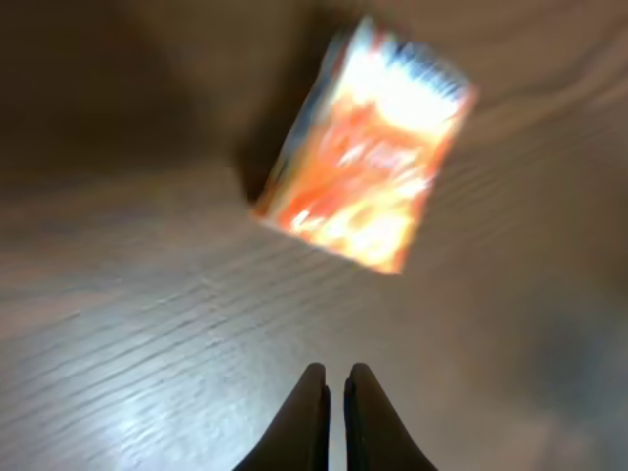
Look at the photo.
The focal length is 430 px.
The distance between the camera and the box at [369, 147] comes out to 13.4 centimeters.
From where the picture was taken, pixel [182, 127] is about 14.1 centimeters away.
When pixel [172, 209] and pixel [525, 438] are compared by camera distance, the farther is pixel [525, 438].
The range from the camera to pixel [274, 54] is 14.9 centimeters.
Pixel [340, 174] appears at a camera distance of 13.2 centimeters.
The distance from pixel [123, 152] to the box at [369, 147] is 7.7 centimeters.
Along the camera's viewing axis, pixel [123, 152] is 13.5 centimeters out.
The camera is separated from pixel [20, 179] by 12.6 centimeters.
